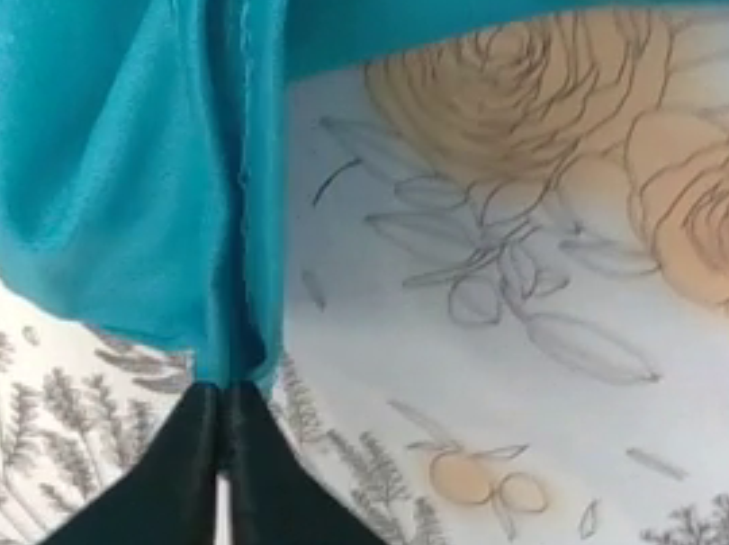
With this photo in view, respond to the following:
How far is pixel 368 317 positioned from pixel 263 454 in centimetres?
6.9

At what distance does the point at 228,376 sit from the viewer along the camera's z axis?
0.154 meters

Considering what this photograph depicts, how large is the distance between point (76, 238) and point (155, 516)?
0.085m

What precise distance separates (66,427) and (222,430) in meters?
0.109

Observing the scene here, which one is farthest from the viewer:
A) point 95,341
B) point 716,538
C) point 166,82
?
point 95,341

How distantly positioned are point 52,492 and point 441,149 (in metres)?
0.127

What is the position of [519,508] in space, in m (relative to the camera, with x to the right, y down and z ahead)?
(0.026, 0.041, 0.188)

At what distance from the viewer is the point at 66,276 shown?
174 mm

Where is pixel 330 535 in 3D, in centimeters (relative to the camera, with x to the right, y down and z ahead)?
(-0.3, 2.3, 9.1)

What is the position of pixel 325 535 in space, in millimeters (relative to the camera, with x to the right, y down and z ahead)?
(-4, 22, 91)

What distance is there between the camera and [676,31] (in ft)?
0.469

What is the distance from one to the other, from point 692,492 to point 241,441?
0.291 feet

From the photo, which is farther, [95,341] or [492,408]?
[95,341]

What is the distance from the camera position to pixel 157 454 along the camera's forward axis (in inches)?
4.43

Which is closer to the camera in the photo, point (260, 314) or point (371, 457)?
point (260, 314)

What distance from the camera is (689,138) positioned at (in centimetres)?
14.9

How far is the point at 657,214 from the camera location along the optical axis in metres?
0.155

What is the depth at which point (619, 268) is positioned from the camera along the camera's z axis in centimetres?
16.1

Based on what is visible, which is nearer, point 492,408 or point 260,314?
point 260,314

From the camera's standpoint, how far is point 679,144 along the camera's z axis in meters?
0.150

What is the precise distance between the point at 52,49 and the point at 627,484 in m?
0.115

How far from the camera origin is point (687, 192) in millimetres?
153

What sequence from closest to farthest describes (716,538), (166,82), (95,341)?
(166,82), (716,538), (95,341)
